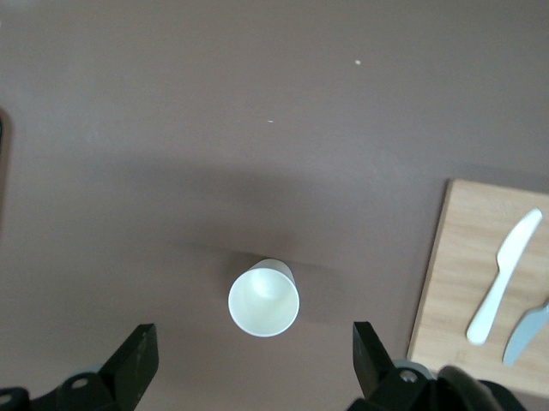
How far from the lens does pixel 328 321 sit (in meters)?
0.43

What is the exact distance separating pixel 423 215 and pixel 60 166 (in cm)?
48.1

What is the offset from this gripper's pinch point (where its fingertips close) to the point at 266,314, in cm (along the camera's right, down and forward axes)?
(-0.1, 6.9, 23.2)

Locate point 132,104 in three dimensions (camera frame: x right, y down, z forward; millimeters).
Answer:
(-188, -133, 431)

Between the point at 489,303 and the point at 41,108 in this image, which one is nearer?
the point at 489,303

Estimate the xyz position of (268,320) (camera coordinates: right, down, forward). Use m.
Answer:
(-0.010, 0.132, 0.382)

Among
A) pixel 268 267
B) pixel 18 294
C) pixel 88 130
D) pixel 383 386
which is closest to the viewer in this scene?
pixel 383 386

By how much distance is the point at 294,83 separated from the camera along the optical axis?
1.340 feet

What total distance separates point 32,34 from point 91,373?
50.5cm

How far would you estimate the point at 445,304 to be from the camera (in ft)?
1.31

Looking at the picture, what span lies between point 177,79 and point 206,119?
0.06 m

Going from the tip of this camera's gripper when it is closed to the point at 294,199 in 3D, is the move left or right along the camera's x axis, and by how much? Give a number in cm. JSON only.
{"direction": "right", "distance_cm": 3.4}

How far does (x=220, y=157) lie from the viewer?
42.6 centimetres

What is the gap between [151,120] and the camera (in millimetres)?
430

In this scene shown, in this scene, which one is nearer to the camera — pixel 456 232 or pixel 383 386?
pixel 383 386

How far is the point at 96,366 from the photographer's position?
46.9cm

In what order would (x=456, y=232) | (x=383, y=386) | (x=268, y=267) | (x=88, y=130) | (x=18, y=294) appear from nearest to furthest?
(x=383, y=386), (x=268, y=267), (x=456, y=232), (x=88, y=130), (x=18, y=294)

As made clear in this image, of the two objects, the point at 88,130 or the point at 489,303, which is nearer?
the point at 489,303

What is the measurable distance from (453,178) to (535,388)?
275mm

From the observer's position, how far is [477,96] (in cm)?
38.9

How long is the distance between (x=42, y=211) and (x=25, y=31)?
0.24m

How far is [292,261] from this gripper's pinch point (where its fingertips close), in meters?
0.27

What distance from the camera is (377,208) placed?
41.2cm

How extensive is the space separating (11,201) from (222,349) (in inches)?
14.16

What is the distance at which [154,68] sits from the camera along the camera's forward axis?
1.391ft

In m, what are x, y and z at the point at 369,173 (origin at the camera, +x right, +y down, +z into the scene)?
(0.114, -0.041, 0.409)

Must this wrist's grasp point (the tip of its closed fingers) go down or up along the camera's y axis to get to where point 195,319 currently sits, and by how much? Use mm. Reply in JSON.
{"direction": "down", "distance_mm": 94}
